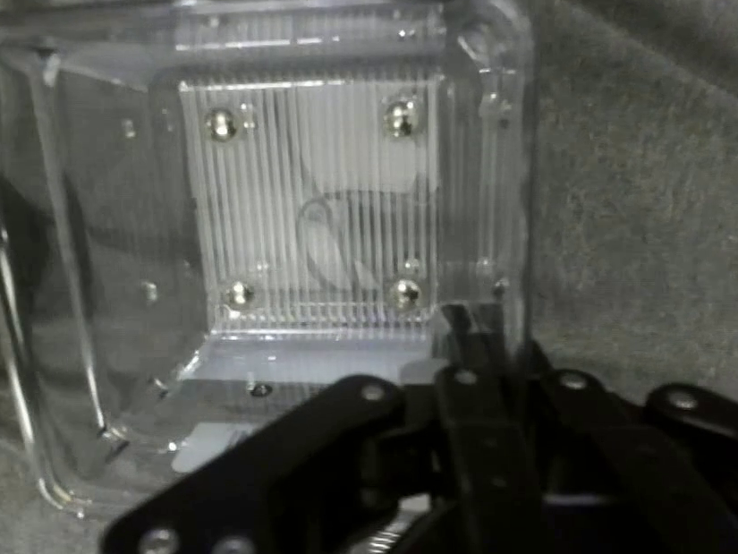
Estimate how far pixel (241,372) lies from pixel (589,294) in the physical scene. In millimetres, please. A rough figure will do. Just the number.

137

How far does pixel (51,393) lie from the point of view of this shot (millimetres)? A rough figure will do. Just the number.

172

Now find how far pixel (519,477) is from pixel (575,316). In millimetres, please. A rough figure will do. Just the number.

177

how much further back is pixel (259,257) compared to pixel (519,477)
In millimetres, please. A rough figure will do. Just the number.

124

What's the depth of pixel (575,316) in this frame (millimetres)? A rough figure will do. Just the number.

258

